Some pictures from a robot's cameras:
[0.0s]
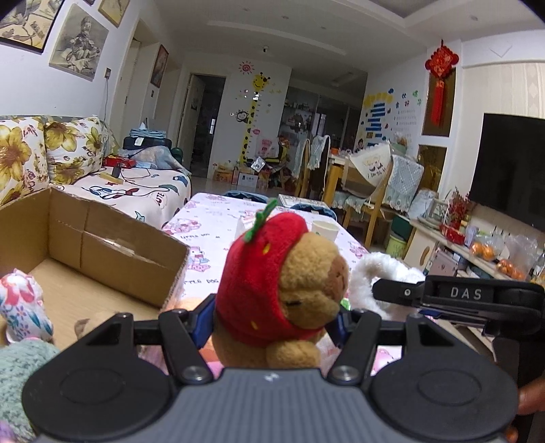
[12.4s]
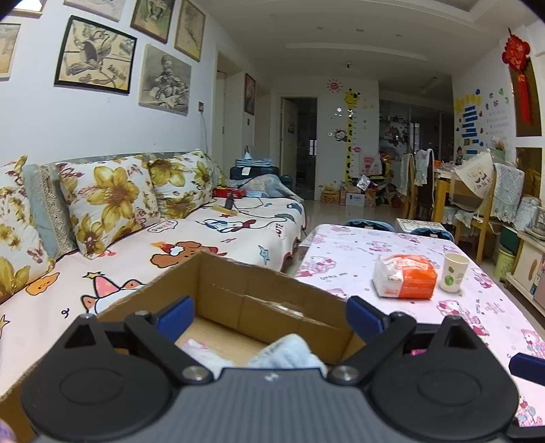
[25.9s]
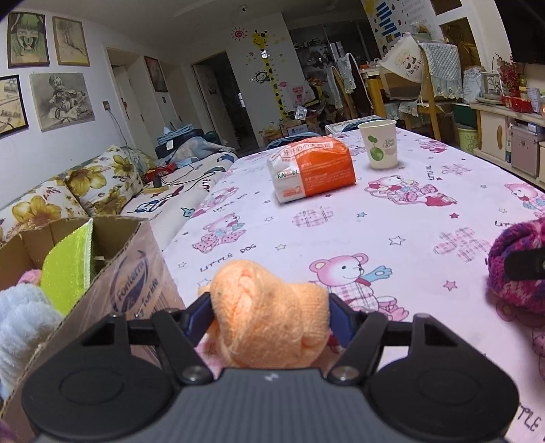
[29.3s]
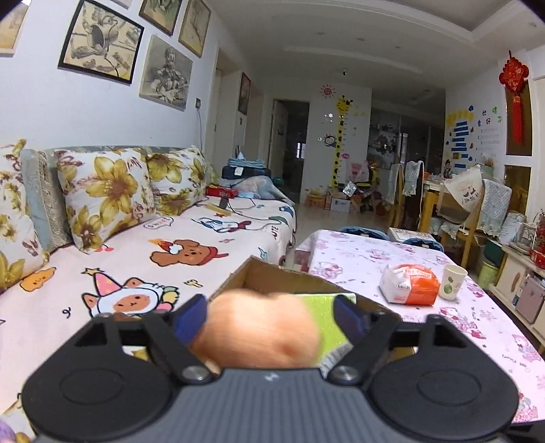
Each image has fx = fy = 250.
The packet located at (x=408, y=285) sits 44 cm from the camera.
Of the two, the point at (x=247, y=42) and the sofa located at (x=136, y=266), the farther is the point at (x=247, y=42).
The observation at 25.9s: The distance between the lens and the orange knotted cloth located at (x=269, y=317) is 11 cm.
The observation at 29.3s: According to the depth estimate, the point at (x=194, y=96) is 167 cm from the camera.
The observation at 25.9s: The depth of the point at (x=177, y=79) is 294 cm.
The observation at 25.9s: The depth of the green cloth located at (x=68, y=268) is 14 cm.
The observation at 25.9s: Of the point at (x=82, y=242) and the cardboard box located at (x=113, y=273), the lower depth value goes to the cardboard box located at (x=113, y=273).
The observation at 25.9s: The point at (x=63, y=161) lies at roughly 105 cm from the camera.
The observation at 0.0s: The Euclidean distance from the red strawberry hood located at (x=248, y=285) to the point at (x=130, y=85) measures 300 cm.
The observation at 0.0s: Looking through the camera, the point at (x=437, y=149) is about 165 cm away.
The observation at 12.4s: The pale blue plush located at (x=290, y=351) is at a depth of 16 cm.
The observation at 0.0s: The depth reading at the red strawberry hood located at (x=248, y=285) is 10 cm.
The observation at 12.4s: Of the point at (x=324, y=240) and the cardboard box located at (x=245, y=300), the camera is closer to the cardboard box located at (x=245, y=300).
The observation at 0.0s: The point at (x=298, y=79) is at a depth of 389 cm.
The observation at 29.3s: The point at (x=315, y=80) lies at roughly 345 cm from the camera.
